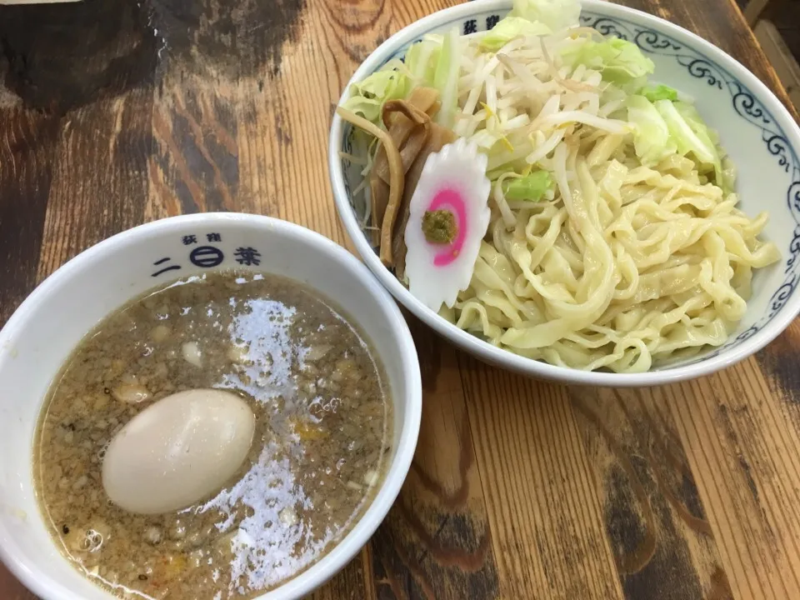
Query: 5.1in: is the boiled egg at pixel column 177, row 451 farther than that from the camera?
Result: Yes.
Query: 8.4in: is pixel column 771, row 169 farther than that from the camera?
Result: Yes.
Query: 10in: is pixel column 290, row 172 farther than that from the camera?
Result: Yes.
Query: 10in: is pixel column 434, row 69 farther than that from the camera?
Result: Yes.
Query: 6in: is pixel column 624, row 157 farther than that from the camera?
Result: Yes.
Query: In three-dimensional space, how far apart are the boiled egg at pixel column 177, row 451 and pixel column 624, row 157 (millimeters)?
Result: 206mm.
